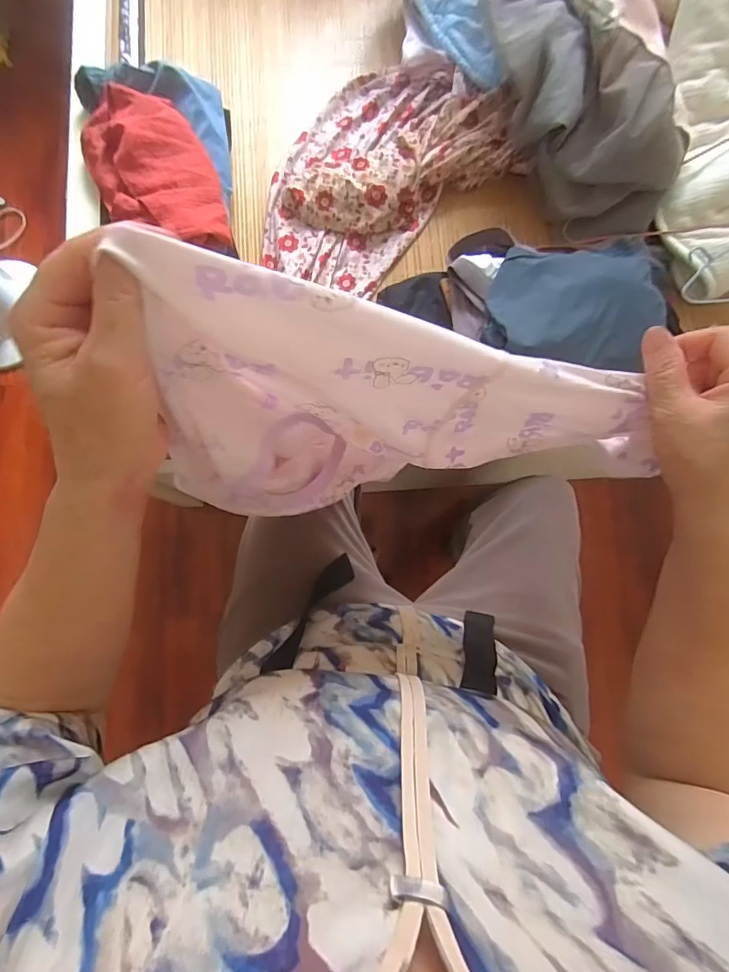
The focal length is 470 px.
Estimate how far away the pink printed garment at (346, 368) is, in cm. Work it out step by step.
Edges: (100, 244), (646, 408)
Physical size ≈ 38.6 cm
Size in pixels = √((646 - 100)² + (408 - 244)²) = 570 px
Distance from the camera = focal length × physical size / size in pixels = 470 × 38.6 / 570 = 31.8 cm
